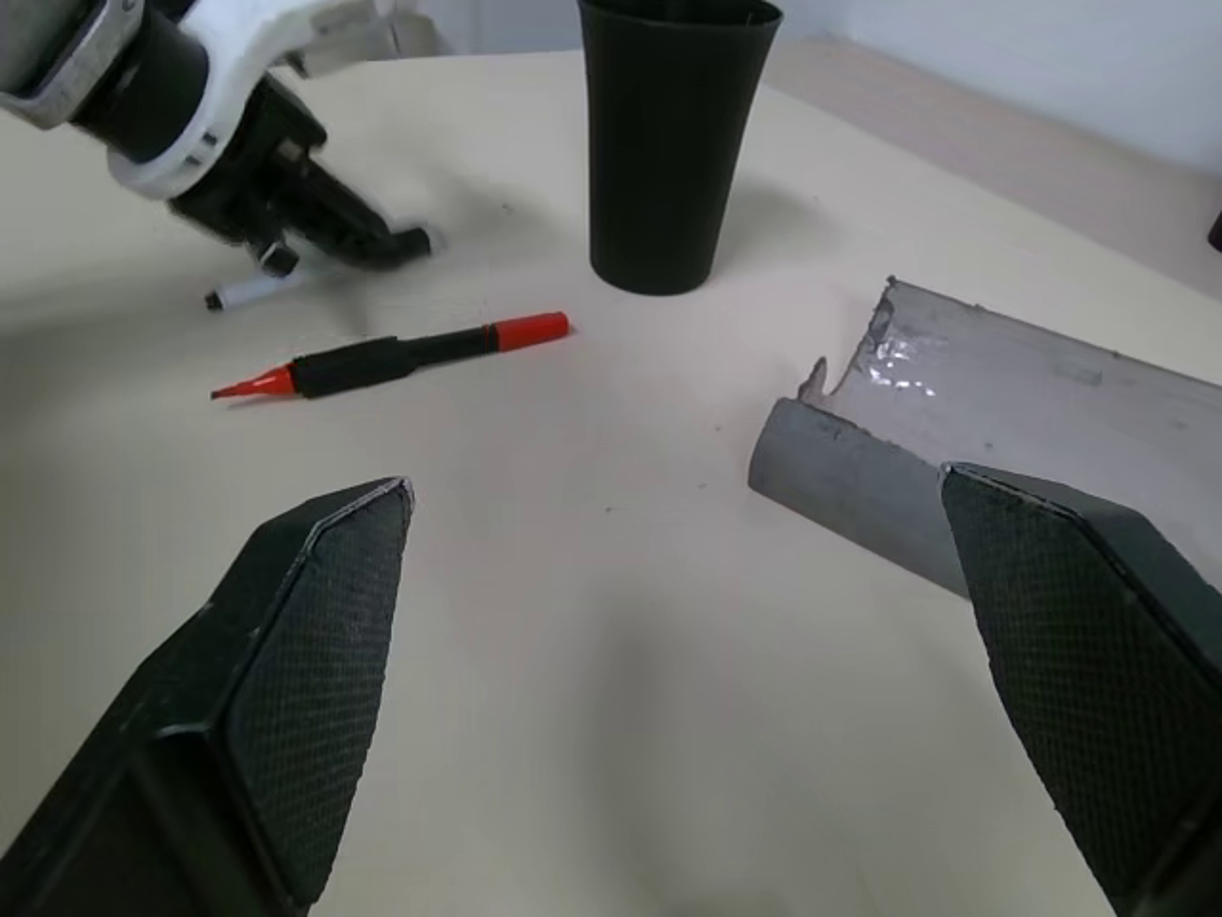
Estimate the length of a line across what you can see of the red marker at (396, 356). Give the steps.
True size: about 12.9 cm
Endpoints: (232, 397), (566, 315)
Apparent size = sqrt((566 - 232)^2 + (397 - 315)^2) = 344 px
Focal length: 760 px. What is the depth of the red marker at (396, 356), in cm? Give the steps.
Distance = focal length * true size / apparent size = 760 * 12.9 / 344 = 28.5 cm
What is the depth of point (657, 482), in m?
0.249
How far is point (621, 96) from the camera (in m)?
0.287
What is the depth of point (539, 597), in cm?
21.1
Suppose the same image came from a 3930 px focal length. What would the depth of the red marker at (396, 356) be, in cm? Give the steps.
Distance = focal length * true size / apparent size = 3930 * 12.9 / 344 = 147.4 cm
